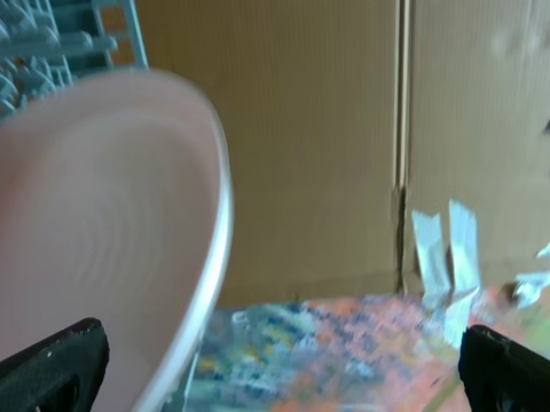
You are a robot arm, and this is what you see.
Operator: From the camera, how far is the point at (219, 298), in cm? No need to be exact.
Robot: Roughly 71 centimetres.
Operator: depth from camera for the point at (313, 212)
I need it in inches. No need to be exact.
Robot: Depth: 26 inches.
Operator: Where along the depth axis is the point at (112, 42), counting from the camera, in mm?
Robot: Depth: 394 millimetres.
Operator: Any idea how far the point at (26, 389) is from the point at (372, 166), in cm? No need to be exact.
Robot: 60 centimetres
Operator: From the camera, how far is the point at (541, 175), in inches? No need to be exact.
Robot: Close to 25 inches.
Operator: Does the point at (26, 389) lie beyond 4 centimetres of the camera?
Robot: Yes
